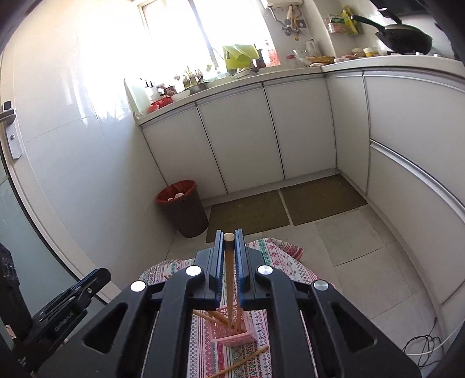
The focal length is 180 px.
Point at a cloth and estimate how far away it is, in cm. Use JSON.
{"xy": [281, 257], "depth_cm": 47.4}
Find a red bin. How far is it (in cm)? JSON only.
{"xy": [184, 211], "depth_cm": 100.0}
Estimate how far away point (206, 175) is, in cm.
118.1
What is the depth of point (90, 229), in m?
0.522
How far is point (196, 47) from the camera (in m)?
1.217
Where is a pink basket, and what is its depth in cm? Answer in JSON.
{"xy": [220, 335], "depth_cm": 27.0}
